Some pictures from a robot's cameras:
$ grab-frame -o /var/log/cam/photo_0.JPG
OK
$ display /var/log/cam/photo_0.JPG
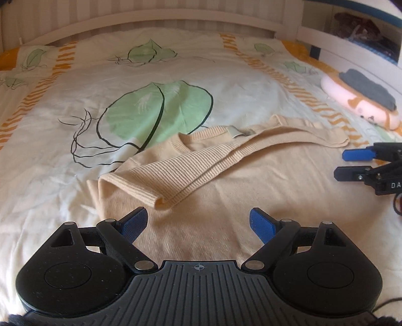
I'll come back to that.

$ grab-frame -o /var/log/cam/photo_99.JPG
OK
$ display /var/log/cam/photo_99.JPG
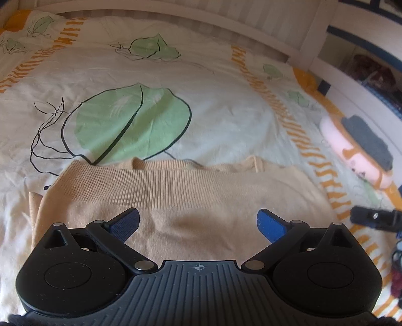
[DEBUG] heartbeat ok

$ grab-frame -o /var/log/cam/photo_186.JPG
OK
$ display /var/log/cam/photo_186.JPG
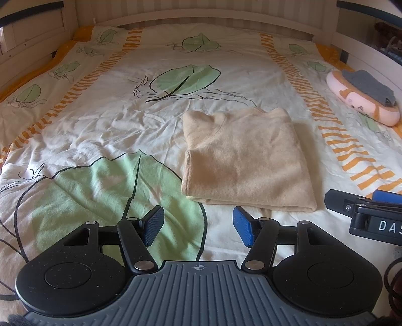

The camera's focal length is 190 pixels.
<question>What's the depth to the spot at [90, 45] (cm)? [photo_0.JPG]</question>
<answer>61.2 cm</answer>
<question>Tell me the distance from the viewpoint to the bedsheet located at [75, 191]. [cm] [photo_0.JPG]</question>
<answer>18.6 cm</answer>
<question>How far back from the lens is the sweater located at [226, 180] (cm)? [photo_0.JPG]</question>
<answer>19.7 cm</answer>
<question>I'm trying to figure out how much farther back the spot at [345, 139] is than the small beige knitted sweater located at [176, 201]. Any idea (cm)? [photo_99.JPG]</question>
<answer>23.0 cm</answer>
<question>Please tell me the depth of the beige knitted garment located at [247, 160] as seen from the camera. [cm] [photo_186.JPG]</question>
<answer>25.6 cm</answer>
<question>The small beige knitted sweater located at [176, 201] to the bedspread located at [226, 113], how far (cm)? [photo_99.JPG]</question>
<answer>26.1 cm</answer>
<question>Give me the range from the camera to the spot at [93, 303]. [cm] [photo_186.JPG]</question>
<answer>3.7 cm</answer>
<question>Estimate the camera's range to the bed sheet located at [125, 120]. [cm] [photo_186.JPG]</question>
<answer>40.3 cm</answer>
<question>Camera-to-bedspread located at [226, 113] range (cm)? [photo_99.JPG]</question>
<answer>38.9 cm</answer>
